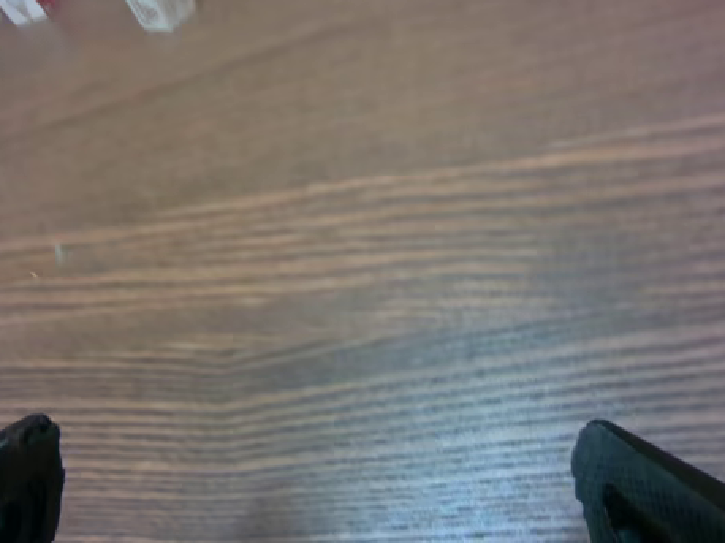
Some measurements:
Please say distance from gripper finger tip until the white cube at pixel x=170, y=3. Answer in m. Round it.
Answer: About 0.32 m
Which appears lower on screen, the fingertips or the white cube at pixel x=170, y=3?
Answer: The fingertips
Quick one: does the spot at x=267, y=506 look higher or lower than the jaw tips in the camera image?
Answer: Lower
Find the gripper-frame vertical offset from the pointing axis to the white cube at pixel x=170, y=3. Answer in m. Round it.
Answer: Up 0.08 m
